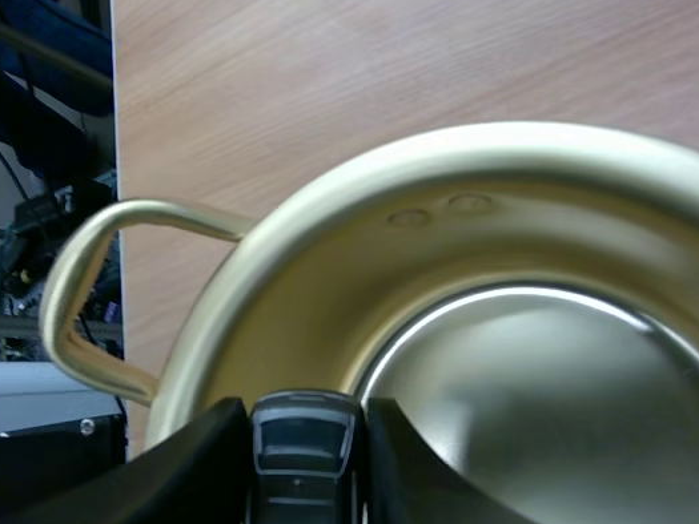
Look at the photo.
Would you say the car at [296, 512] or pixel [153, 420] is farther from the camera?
Pixel [153, 420]
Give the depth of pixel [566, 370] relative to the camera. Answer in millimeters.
About 144 mm
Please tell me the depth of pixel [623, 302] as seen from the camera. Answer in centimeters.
About 13.7 cm
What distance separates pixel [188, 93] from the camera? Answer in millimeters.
About 247 mm
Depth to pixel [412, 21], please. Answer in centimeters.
About 19.0 cm
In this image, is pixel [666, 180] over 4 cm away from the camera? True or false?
True
